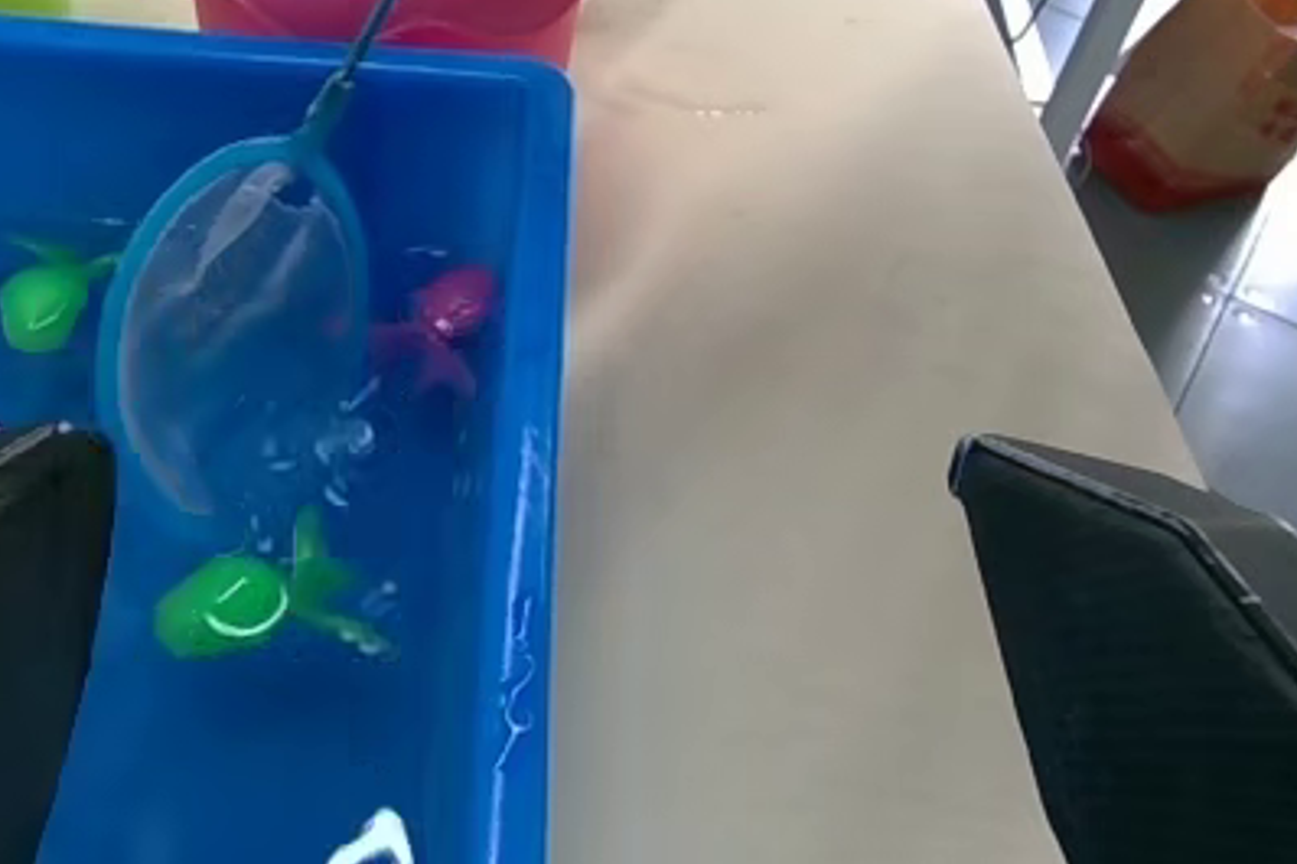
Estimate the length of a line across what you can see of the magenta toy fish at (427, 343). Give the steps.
Physical span ≈ 2.4 cm
Edges: (418, 388), (442, 273)
Span in pixels = √((442 - 418)² + (388 - 273)²) = 117 px
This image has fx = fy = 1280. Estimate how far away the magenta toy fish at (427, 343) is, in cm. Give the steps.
Depth = focal length · physical span / span in pixels = 1280 · 2.4 / 117 = 26.3 cm
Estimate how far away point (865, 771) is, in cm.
22.4
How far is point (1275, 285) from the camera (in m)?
1.391
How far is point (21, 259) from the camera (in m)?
0.280
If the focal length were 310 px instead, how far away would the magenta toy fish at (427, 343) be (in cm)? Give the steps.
Depth = focal length · physical span / span in pixels = 310 · 2.4 / 117 = 6.4 cm
